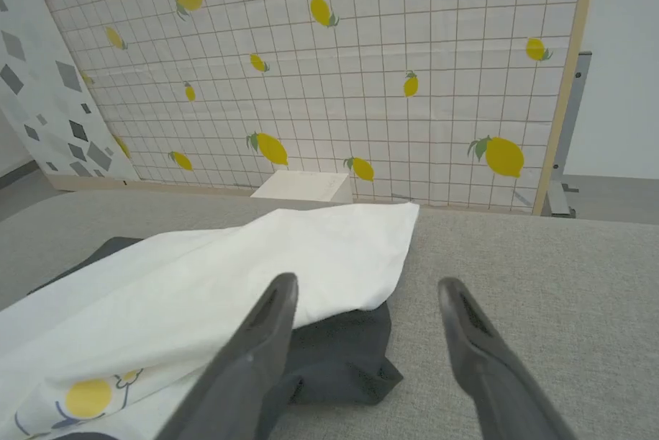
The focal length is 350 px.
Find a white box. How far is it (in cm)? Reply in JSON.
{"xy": [288, 184], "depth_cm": 94.4}
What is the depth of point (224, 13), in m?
0.780
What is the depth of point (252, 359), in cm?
8.4
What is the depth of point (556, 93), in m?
0.682
